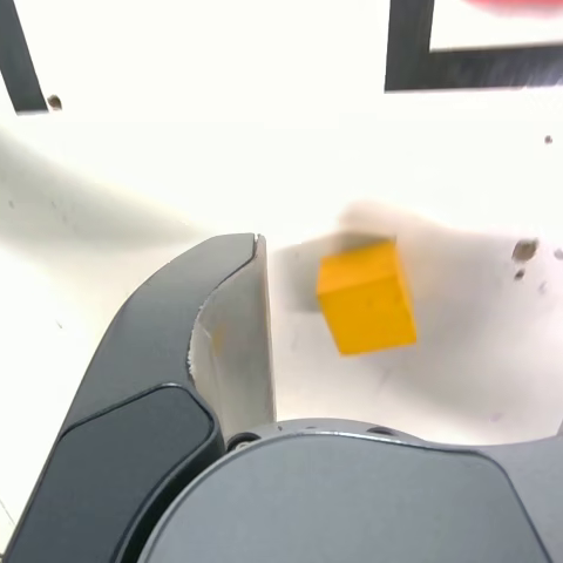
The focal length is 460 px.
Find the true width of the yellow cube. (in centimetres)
4.2 cm.

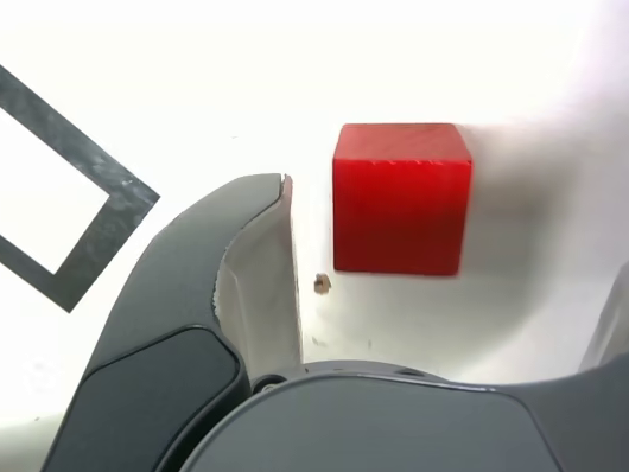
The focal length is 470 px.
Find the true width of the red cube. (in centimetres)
3.9 cm.

